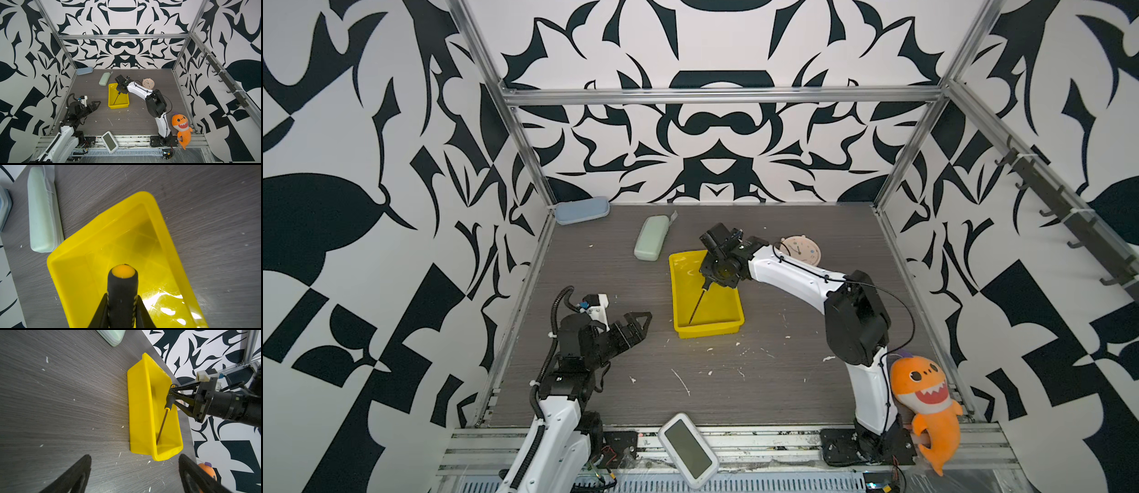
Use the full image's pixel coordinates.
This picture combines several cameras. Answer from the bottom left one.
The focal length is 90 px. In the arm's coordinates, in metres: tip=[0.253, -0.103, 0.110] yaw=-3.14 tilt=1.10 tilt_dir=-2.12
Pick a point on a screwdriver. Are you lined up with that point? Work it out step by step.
Screwdriver: pixel (169, 397)
Going straight down, the gripper lands at: (89, 457)
Offset right in the image: about 0.166 m
Offset up in the image: about 0.140 m
Image right, in the arm's axes = (cos(yaw), sin(yaw)) = (cos(-3.14), sin(-3.14)) = (-1.000, -0.002)
Image up, in the arm's axes = (-sin(yaw), cos(yaw)) = (0.002, -1.000)
Move = offset right * image right + offset up * image up = 0.166 * (-1.000, -0.002) + 0.140 * (0.002, -1.000) = (-0.166, -0.140) m
New position = tip + move = (0.253, -0.103) + (-0.166, -0.140) = (0.087, -0.243) m
Distance to move = sqrt((-0.166)^2 + (-0.140)^2) = 0.217 m
Lined up (within 0.02 m)? 0.217 >= 0.02, so no
